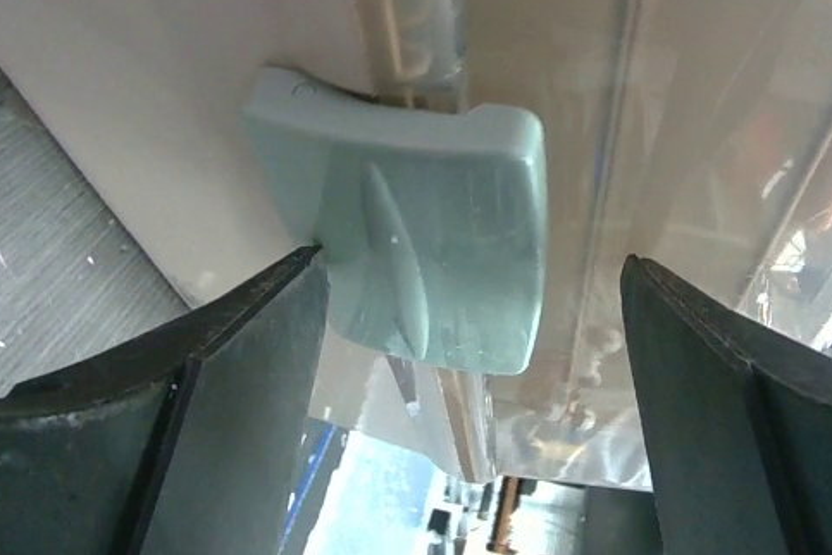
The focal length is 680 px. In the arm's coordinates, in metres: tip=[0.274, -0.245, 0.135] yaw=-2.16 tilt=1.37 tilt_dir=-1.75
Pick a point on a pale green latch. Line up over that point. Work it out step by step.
Pale green latch: pixel (426, 224)
Going straight down, the gripper lands at: (11, 200)
Offset right in the image ≈ -0.018 m (measured in the arm's xy plane; from this camera angle, the point appears right of the landing spot)
Offset up in the image ≈ 0.019 m (measured in the arm's xy plane; from this camera angle, the point appears below the landing spot)
Image right, in the arm's axes = (cos(yaw), sin(yaw)) = (cos(-2.16), sin(-2.16)) = (-0.556, -0.831)
Image up, in the arm's axes = (-sin(yaw), cos(yaw)) = (0.831, -0.556)
Move = offset right · image right + offset up · image up = -0.018 · (-0.556, -0.831) + 0.019 · (0.831, -0.556) = (0.026, 0.004) m
Target = tip + move = (0.274, -0.245) + (0.026, 0.004) = (0.300, -0.241) m
Distance to move = √(0.026² + 0.004²) = 0.026 m
Lined up already (within 0.02 m)? 0.026 ≥ 0.02, so no
